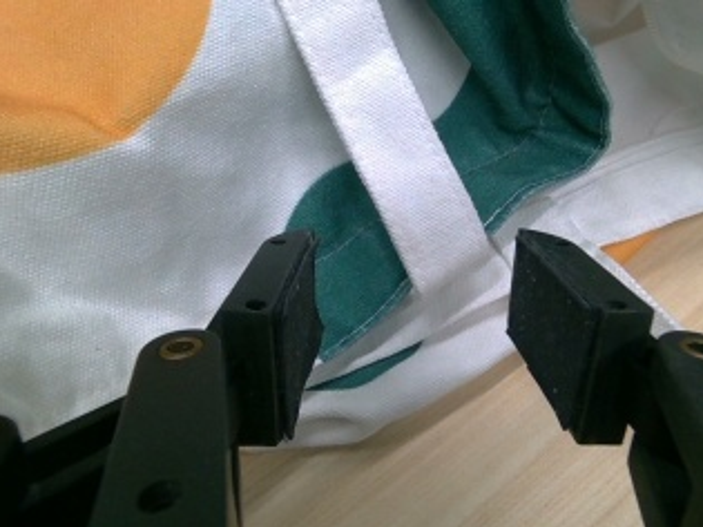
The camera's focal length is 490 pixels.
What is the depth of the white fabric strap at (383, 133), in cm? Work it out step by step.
Physical span ≈ 2.3 cm
Edges: (349, 150), (425, 114)
Apparent span = sqrt((425 - 349)^2 + (150 - 114)^2) = 84 px
Distance = focal length * physical span / apparent span = 490 * 2.3 / 84 = 13.4 cm
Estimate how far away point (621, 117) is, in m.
0.166
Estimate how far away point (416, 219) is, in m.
0.127
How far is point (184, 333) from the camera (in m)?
0.074
